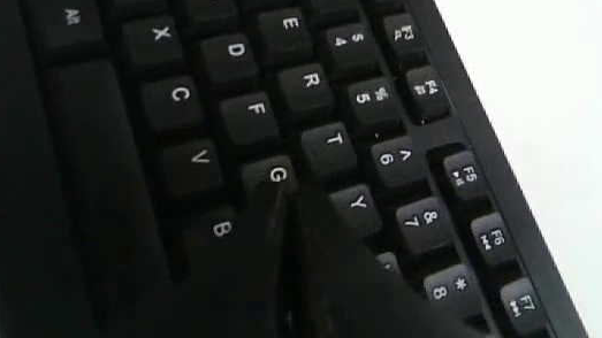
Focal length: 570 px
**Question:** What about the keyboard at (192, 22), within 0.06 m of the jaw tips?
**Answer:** No

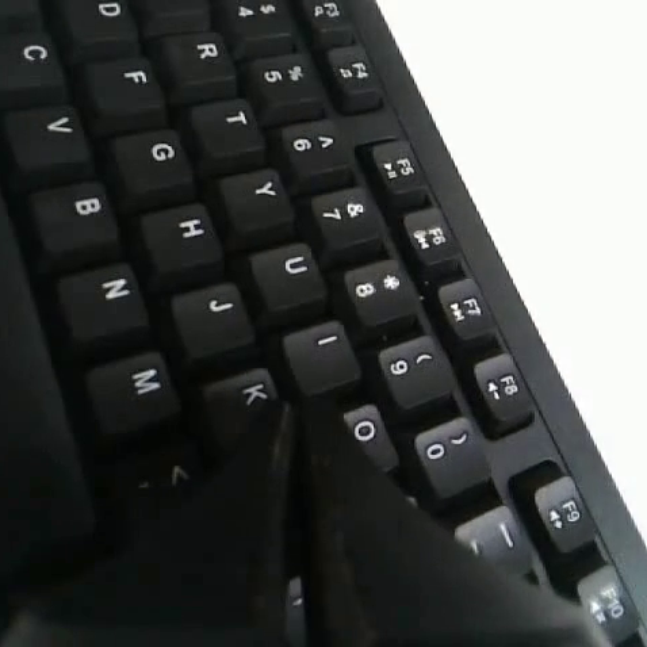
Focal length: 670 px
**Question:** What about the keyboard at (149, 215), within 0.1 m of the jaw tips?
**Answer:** Yes

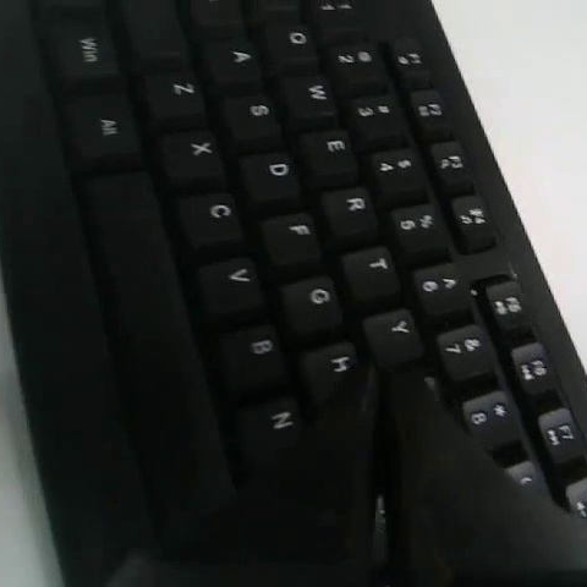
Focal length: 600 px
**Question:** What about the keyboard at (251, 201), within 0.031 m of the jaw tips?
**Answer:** No

